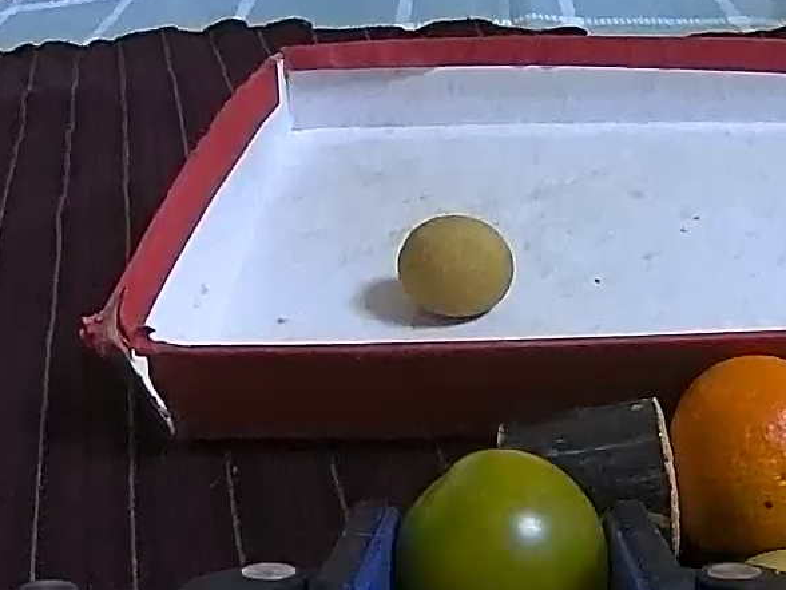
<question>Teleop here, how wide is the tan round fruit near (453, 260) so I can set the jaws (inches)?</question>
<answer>Close to 1.2 in.</answer>
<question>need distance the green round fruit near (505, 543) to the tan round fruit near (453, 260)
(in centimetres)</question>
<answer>14.2 cm</answer>
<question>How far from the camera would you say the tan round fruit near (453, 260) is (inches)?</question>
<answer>It's 10.6 in away.</answer>
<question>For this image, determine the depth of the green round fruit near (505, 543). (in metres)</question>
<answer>Somewhere near 0.133 m.</answer>
